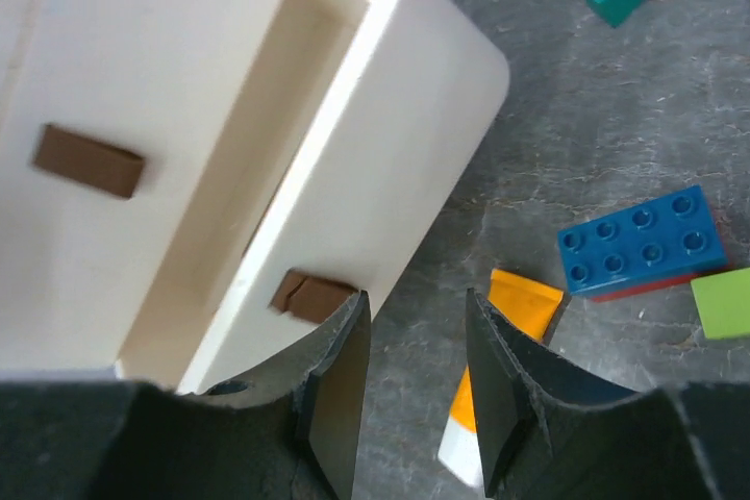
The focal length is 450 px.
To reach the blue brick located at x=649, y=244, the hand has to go right.
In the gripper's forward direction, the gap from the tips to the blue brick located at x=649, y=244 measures four centimetres.
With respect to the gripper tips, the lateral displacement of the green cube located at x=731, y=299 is thirteen centimetres to the right.
